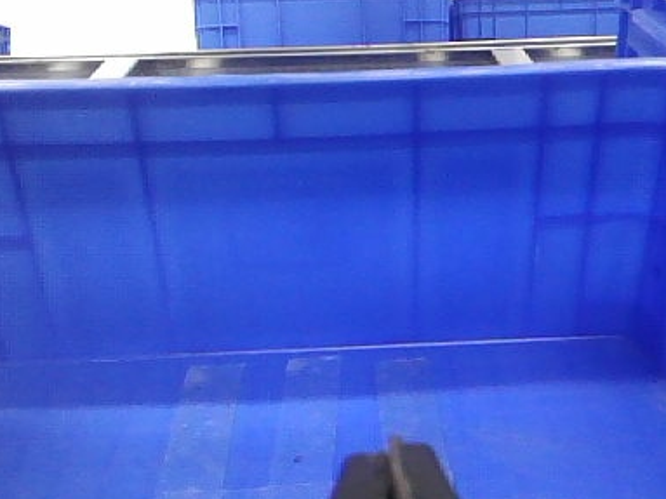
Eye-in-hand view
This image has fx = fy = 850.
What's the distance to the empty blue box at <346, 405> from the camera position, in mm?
420 mm

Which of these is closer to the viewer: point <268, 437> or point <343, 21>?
Point <268, 437>

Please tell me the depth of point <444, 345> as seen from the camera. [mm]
459 mm

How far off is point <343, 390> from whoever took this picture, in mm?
431 mm

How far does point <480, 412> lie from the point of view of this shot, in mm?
407 mm

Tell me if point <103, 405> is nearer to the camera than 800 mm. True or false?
True

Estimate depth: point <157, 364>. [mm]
461 mm

